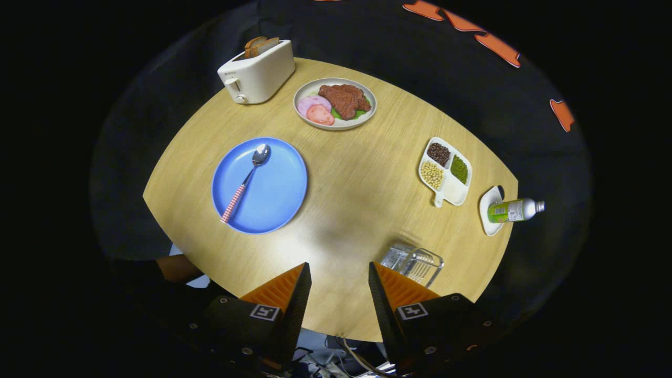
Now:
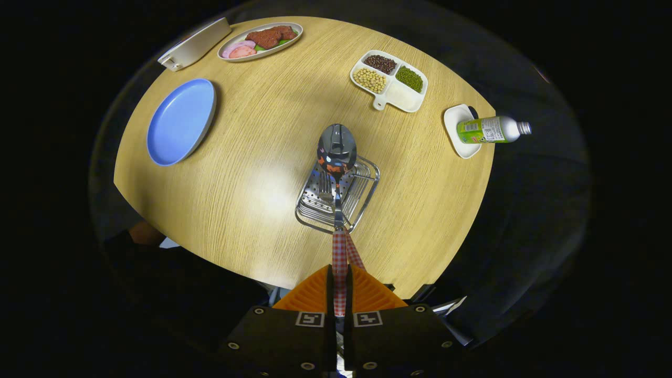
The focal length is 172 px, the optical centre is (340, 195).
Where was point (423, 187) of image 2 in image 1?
[458, 263]
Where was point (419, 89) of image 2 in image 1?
[465, 180]
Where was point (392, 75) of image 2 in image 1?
[448, 169]
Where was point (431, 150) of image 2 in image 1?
[467, 234]
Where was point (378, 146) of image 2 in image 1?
[432, 235]
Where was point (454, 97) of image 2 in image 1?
[488, 179]
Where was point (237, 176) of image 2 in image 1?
[316, 251]
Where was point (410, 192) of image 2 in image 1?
[449, 268]
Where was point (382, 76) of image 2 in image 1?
[441, 170]
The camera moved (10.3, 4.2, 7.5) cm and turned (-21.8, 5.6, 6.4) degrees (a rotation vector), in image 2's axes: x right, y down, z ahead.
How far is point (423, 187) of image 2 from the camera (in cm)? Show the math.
Match in image 1: (458, 263)
Lens distortion: too large to triangulate
Depth ≈ 30.6 cm
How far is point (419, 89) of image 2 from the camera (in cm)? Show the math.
Match in image 1: (465, 180)
Lens distortion: too large to triangulate
Depth ≈ 25.2 cm
